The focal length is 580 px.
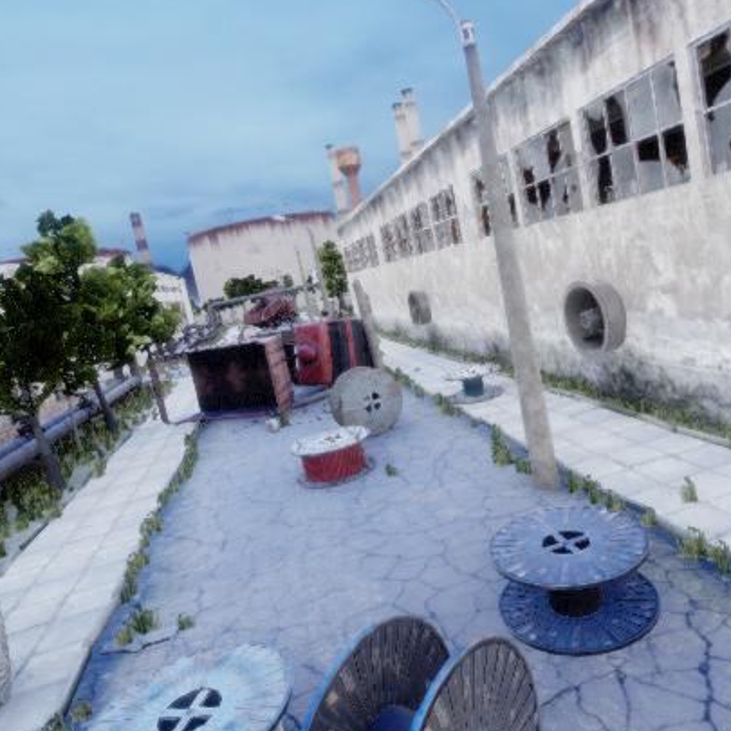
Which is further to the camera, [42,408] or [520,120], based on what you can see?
[42,408]

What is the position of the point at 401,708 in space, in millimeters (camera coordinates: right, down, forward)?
(312, 2752, 4802)

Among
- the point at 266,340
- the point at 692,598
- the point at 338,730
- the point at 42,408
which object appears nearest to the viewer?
the point at 338,730

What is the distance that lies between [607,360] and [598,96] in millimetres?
7036

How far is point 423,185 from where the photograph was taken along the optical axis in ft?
93.3

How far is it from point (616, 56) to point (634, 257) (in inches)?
184

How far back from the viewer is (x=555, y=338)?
18764 millimetres

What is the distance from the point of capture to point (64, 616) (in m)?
10.9

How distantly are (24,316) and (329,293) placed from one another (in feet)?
190

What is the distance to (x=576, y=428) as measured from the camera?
47.4 feet

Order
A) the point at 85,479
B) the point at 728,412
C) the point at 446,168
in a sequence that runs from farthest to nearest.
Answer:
1. the point at 446,168
2. the point at 85,479
3. the point at 728,412

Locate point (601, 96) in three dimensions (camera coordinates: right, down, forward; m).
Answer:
(5.88, -6.69, 13.56)

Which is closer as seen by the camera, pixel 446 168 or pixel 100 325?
pixel 100 325

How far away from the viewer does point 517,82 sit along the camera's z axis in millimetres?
17185

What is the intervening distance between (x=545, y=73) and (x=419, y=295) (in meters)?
17.5

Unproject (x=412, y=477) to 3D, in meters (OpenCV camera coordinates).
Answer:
(1.15, 2.59, 13.69)

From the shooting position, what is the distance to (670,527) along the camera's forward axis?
875 centimetres

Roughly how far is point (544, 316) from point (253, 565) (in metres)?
12.6

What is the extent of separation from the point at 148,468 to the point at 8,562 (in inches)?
248

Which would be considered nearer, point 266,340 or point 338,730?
point 338,730

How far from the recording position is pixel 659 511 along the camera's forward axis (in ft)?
31.1

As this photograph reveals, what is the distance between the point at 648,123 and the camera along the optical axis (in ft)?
98.9

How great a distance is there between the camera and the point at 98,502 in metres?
17.4
